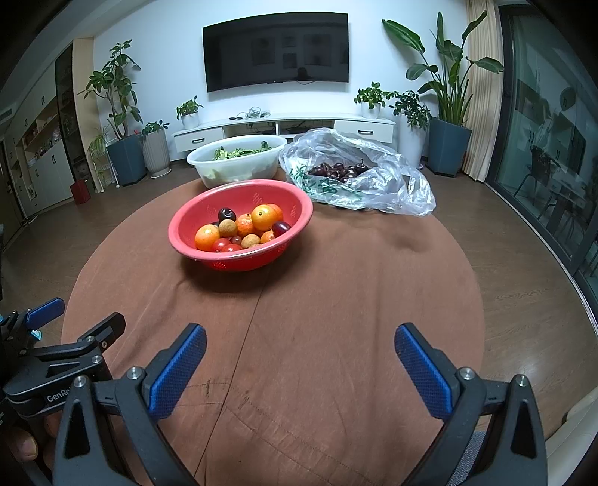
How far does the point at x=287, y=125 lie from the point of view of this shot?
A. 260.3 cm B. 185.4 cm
B

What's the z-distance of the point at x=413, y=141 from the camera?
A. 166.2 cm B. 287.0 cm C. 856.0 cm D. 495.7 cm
A

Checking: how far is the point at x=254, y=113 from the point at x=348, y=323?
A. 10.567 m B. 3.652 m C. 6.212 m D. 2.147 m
D

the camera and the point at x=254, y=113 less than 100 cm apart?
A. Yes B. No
B

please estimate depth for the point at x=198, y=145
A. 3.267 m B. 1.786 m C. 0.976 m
B

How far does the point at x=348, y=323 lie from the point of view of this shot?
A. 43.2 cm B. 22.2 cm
B

